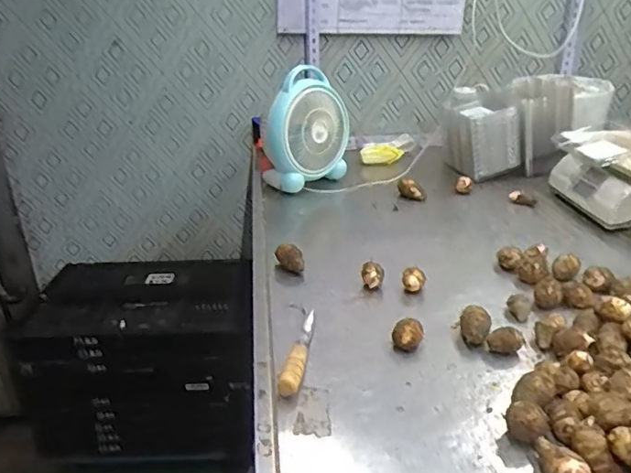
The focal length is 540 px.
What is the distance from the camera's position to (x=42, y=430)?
1.409m

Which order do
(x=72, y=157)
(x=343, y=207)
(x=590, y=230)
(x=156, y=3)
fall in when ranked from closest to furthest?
1. (x=590, y=230)
2. (x=343, y=207)
3. (x=156, y=3)
4. (x=72, y=157)

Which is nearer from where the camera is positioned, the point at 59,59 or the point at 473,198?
the point at 473,198

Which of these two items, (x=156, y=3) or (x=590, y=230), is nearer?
(x=590, y=230)

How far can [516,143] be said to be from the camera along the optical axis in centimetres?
123.5

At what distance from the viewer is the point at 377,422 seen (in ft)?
1.943

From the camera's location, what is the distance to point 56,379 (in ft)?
4.344

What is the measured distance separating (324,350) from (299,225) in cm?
45.3

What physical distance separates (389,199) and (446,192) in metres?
0.166

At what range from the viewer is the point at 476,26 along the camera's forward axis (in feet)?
4.800

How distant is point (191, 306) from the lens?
4.563 feet

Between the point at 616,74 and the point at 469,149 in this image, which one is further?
the point at 616,74

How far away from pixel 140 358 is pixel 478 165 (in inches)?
36.36

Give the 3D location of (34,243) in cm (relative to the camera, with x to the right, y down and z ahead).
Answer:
(-86.3, 2.2, 162.4)

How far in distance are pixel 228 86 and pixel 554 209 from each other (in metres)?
0.890

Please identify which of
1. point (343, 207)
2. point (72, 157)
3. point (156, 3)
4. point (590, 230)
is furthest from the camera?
point (72, 157)

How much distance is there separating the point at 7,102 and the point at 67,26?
0.273m

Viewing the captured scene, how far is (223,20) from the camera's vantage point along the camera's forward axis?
137.9cm

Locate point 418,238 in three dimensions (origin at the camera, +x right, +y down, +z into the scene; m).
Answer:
(0.198, 0.004, 1.030)

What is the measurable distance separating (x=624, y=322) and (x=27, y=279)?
161.0cm

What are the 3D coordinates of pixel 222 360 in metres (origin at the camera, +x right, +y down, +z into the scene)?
(-0.227, 0.302, 1.290)

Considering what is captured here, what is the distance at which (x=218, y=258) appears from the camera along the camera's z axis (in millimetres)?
1631

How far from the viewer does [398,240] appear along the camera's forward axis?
1.028 m
